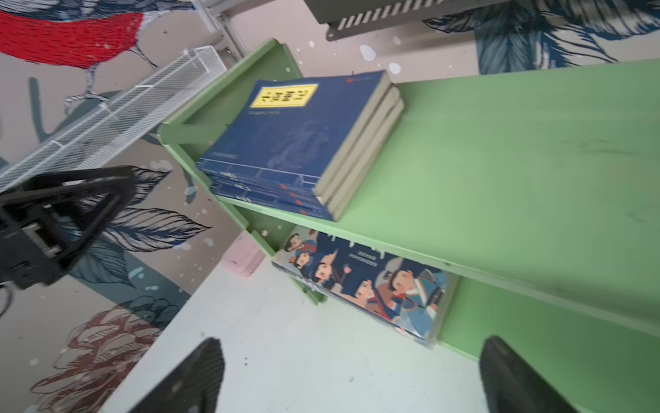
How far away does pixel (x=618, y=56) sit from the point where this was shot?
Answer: It's about 0.340 m away.
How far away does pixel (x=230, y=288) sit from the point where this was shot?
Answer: It's about 0.658 m away.
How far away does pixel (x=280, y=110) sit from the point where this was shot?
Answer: It's about 0.306 m away.
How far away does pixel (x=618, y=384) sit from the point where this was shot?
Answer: It's about 0.213 m away.
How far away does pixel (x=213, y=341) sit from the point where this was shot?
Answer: It's about 0.097 m away.
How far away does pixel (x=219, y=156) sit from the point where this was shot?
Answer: It's about 0.310 m away.
